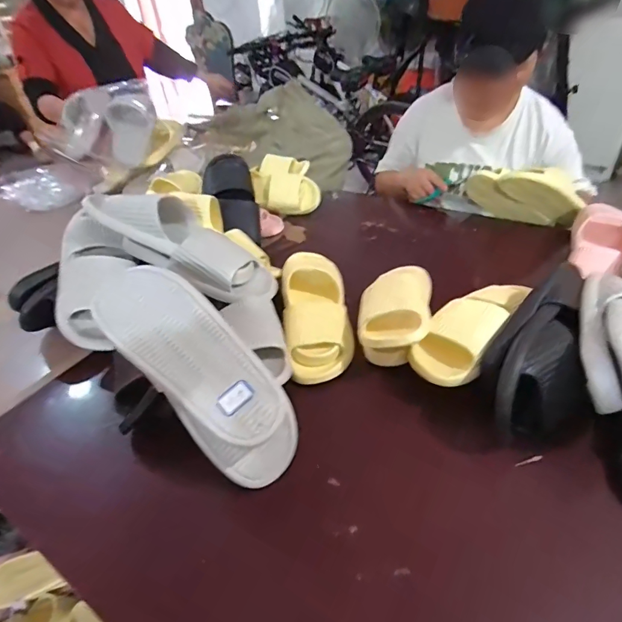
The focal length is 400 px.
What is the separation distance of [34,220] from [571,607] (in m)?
1.493

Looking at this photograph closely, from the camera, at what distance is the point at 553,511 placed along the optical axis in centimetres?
46.2

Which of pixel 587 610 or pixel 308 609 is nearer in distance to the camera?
pixel 587 610

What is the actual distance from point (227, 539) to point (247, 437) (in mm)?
233

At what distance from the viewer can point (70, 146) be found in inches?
40.01

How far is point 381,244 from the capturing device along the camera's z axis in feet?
3.017

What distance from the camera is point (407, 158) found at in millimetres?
1125

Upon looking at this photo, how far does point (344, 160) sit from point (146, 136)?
84.0cm

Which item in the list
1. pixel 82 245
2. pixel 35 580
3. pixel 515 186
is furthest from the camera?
pixel 35 580

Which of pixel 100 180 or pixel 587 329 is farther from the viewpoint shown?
pixel 100 180

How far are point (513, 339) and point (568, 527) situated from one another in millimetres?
218

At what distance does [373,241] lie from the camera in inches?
36.58

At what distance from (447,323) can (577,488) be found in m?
0.246

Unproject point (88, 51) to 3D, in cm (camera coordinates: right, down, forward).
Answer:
(-75.9, -88.6, 139.9)

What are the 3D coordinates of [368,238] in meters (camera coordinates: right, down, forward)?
(0.134, -0.168, 0.941)

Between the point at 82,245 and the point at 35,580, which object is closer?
the point at 82,245

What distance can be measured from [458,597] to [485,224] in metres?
0.796

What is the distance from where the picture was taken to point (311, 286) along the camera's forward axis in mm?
665

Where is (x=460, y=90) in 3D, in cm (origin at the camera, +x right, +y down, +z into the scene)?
(35.2, -51.8, 95.1)

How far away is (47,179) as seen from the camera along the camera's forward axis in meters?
1.340

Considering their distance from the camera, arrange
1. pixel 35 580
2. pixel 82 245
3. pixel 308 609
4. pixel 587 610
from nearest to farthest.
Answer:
pixel 587 610 < pixel 308 609 < pixel 82 245 < pixel 35 580

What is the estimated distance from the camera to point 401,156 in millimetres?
1132

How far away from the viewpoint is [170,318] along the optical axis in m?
0.476
